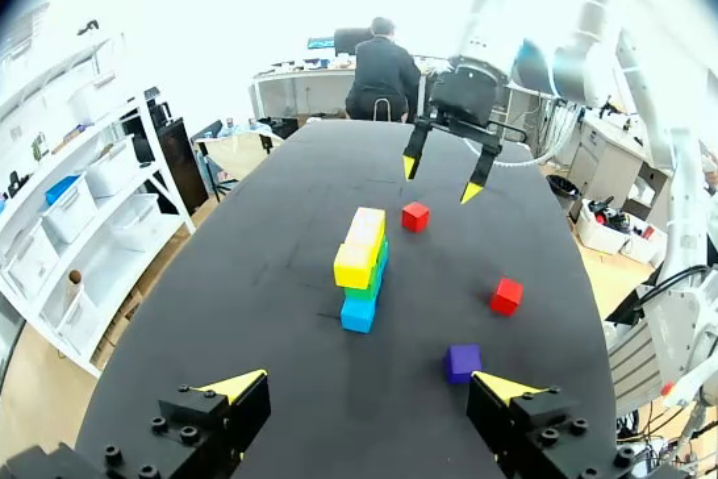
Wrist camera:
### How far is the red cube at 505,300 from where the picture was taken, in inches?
11.7 in

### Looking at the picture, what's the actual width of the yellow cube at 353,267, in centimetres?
3.3 cm

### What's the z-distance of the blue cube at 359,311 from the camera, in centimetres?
28.6 cm

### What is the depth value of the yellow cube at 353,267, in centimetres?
24.8 cm

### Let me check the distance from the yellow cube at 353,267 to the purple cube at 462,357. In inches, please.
5.3 in

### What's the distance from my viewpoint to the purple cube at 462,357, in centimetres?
25.0 cm

